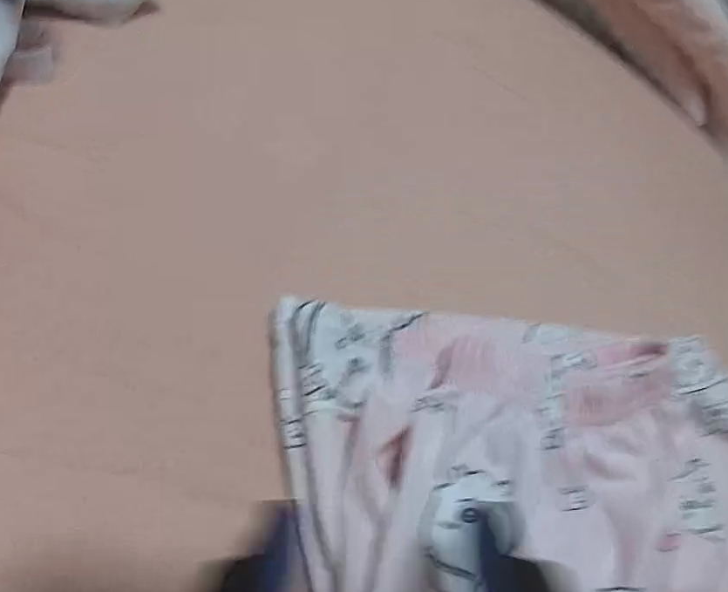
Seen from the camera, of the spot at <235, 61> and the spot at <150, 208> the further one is the spot at <235, 61>.
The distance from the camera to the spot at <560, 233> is 27.2 cm.
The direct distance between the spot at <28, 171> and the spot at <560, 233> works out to 24.8 cm.
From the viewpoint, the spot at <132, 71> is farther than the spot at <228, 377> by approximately 4.4 cm.
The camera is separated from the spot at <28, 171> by 15.8 cm.
